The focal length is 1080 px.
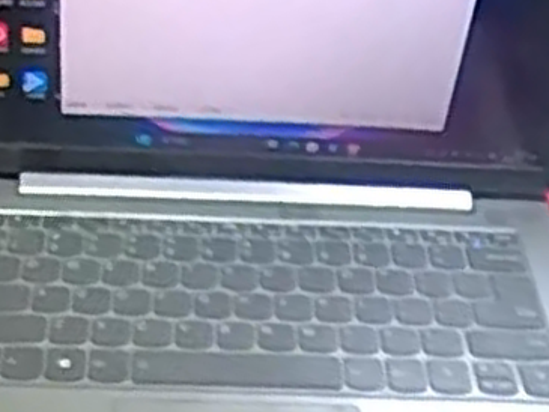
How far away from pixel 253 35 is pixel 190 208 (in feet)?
0.327

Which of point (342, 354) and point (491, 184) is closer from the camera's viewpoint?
point (342, 354)

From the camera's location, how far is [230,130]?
55.8cm

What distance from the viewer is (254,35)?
52.6 cm

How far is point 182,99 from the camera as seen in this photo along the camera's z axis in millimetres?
546

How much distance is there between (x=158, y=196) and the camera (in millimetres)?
567

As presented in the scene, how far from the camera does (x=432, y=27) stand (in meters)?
0.526

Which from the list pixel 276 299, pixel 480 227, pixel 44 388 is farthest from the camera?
pixel 480 227

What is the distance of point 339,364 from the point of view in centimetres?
49.4

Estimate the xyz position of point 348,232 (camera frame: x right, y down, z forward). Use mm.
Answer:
(38, 13, 560)

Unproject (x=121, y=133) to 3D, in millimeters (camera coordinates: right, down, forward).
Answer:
(-79, -37, 551)

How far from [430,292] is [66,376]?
0.596ft

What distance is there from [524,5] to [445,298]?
0.145 metres

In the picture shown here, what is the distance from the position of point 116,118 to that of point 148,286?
0.091m

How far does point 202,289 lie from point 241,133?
0.089m

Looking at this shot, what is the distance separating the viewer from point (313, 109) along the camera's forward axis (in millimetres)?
555

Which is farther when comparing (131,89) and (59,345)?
(131,89)

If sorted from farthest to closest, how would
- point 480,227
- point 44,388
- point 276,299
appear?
point 480,227 > point 276,299 > point 44,388

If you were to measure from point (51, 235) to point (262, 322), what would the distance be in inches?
4.59

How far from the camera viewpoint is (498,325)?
0.523 m

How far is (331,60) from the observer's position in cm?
53.8

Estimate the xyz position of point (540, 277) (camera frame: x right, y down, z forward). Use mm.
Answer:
(131, 35, 547)

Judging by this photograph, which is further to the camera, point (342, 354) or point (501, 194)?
point (501, 194)
